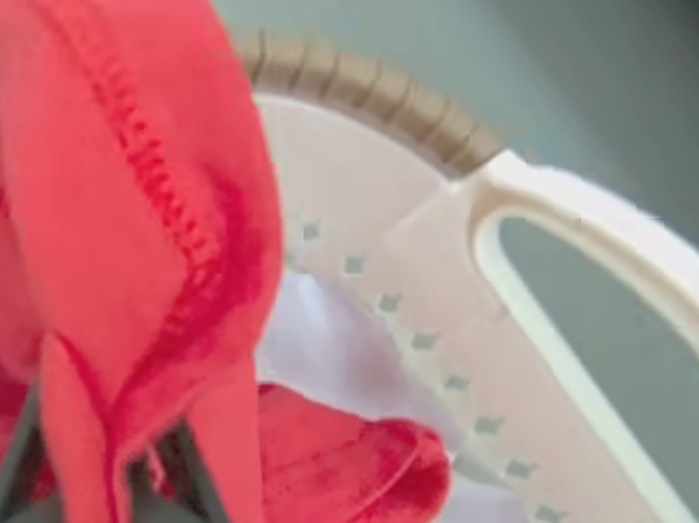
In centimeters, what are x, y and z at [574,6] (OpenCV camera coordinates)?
(9.4, -11.2, 42.7)

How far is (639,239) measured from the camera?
0.17 meters

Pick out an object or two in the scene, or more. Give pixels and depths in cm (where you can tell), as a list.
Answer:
- red clothing (84,132)
- laundry basket (375,182): 19.7 cm

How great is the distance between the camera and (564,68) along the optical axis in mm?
414

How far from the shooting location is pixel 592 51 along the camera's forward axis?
422mm

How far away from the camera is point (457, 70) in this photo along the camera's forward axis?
392mm

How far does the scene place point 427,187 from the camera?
0.19 m

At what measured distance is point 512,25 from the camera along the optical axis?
0.41 m

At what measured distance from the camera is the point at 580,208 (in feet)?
0.58

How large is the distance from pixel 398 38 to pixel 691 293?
242 mm

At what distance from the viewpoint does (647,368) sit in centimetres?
37.9

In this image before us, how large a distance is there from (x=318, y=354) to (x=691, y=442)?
0.664 ft

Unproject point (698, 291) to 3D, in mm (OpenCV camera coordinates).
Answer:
(58, 6, 169)
